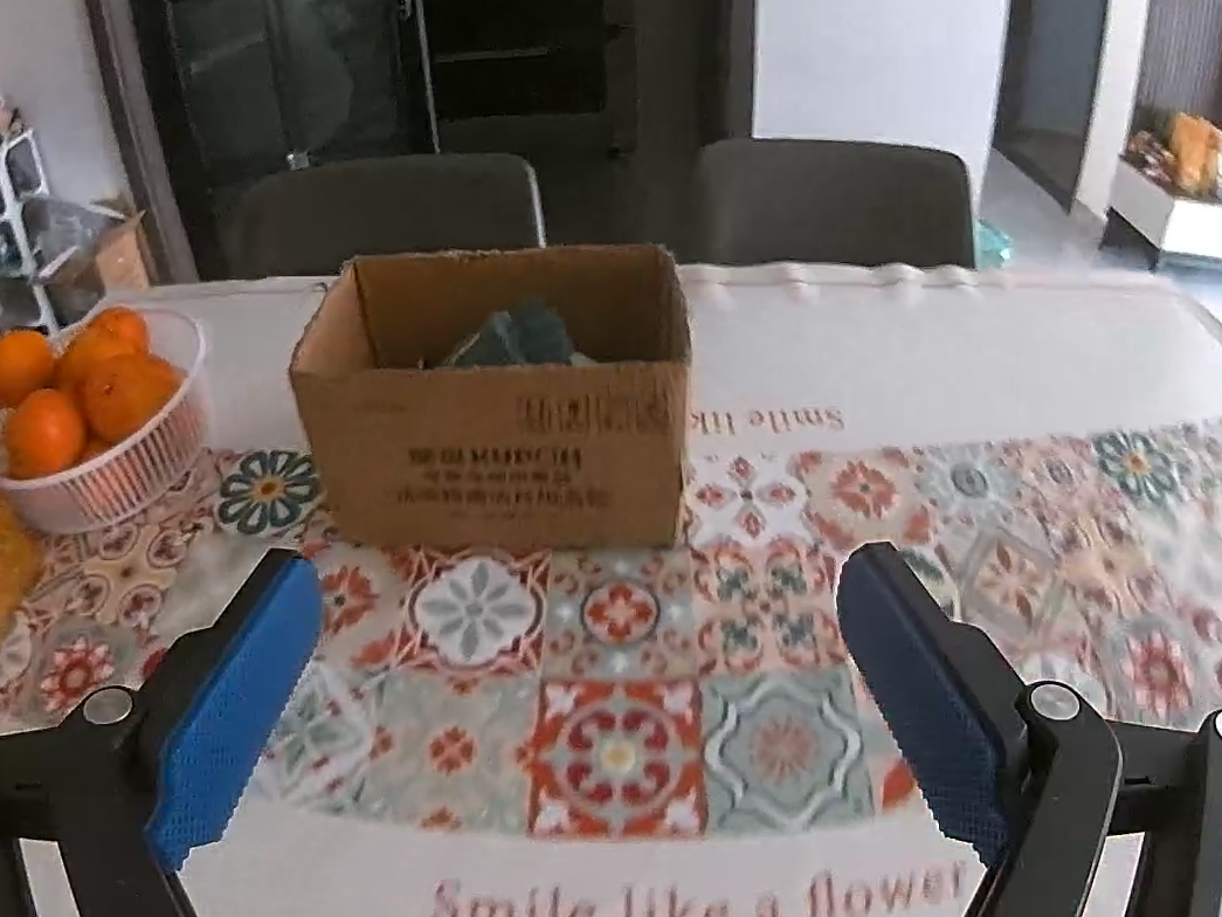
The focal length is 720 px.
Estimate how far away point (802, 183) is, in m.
0.809
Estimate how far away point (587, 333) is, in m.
0.546
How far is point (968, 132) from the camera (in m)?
1.473
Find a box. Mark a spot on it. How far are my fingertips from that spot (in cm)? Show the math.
Where the fingertips would meet: pixel (582, 554), depth ≈ 12.9 cm
Box: pixel (433, 455), depth ≈ 42.7 cm
Forward = object depth - fingertip depth = 42.7 - 12.9 = 29.8 cm
Right of the fingertips ≈ -8.8 cm
Down from the fingertips ≈ 2.4 cm
Distance = √(forward² + right² + down²) = √(29.8² + (-8.8)² + 2.4²) = 31.2 cm
